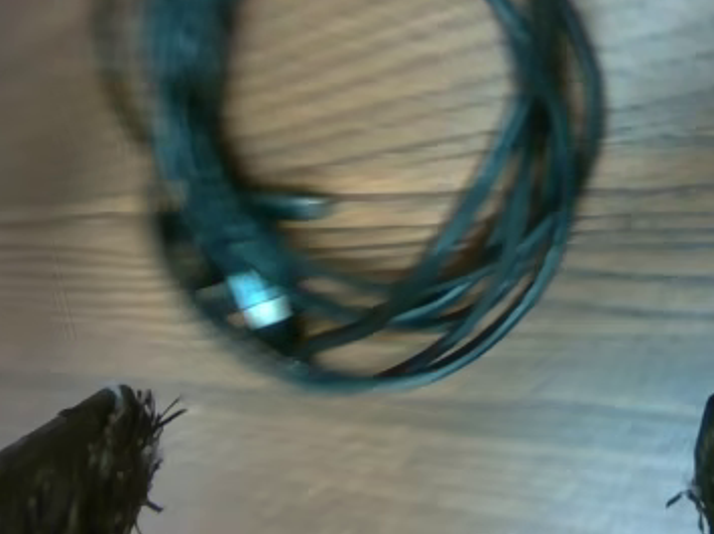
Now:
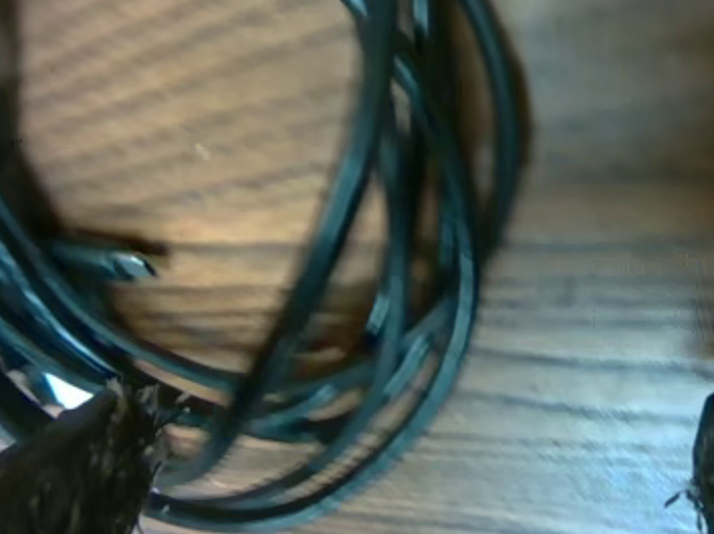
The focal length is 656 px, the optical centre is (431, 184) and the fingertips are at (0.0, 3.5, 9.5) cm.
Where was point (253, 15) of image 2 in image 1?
[420, 33]
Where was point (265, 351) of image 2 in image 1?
[406, 269]
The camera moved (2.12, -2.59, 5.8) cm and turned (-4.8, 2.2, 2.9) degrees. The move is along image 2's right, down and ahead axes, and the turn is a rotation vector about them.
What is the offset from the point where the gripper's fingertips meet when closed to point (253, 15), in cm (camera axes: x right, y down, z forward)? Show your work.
Match in image 1: (420, 33)
Lens distortion: small
Without the rotation = (420, 33) rotated by (4.8, -2.2, -2.9) degrees = (385, -25)
Disparity in x = 385 - 253 = 132 px
Pixels from centre = 385 - 431 = -46 px
Depth = (focal length × move right - pixels from centre × move ahead) / disparity = (656 × 2.12 - (-46) × 5.8) / 132 = (1390.72 - (-266.8)) / 132 = 1657.52 / 132 = 12.6 cm
Right of the camera = (x - centre x) × depth / focal length = (253 - 431) × 12.6 / 656 = -3.4 cm
Down from the camera = (y - centre y) × depth / focal length = (15 - 184) × 12.6 / 656 = -3.2 cm
From the fingertips = (right, down, depth) - fingertips = (-3.4, -3.2, 12.6) - (0.0, 3.5, 9.5) = (-3.4, -6.7, 3.1) cm
Is that point where the fingertips would close? no
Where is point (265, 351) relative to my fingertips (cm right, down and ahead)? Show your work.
Match in image 1: (406, 269)
Lens distortion: small
Without the rotation = (406, 269) rotated by (4.8, -2.2, -2.9) degrees = (384, 216)
Disparity in y = 216 - 351 = -135 px
Pixels from centre = 216 - 184 = 32 px
Depth = (focal length × move down - pixels from centre × move ahead) / disparity = (656 × (-2.59) - 32 × 5.8) / (-135) = (-1699.04 - 185.6) / (-135) = -1884.64 / (-135) = 14.0 cm
Right of the camera = (x - centre x) × depth / focal length = (265 - 431) × 14.0 / 656 = -3.5 cm
Down from the camera = (y - centre y) × depth / focal length = (351 - 184) × 14.0 / 656 = 3.6 cm
From the fingertips = (right, down, depth) - fingertips = (-3.5, 3.6, 14.0) - (0.0, 3.5, 9.5) = (-3.5, 0.1, 4.5) cm
Is that point where the fingertips would close? no
